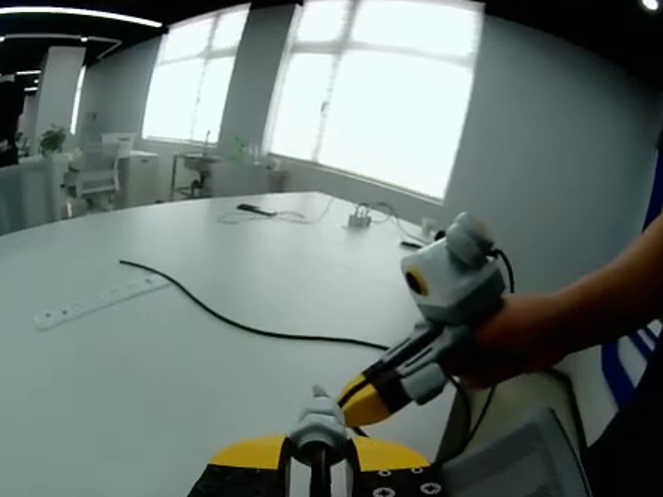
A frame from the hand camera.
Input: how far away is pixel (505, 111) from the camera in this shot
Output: Roughly 1.91 m.
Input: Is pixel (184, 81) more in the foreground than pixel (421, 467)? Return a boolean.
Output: False
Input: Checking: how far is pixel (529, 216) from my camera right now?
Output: Roughly 1.94 m.
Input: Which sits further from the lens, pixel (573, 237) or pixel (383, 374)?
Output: Pixel (573, 237).
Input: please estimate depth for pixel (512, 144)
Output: Roughly 1.93 m.
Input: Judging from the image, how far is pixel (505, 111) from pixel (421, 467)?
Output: Roughly 2.46 m.
